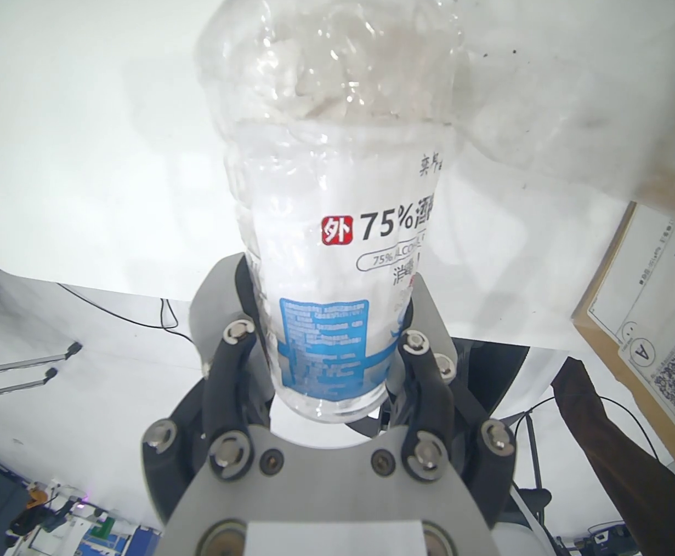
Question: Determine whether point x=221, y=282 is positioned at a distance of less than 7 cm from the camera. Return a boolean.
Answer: false

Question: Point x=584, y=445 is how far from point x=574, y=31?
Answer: About 105.6 cm apart.

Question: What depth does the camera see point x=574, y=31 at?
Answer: It's 9.7 cm away.

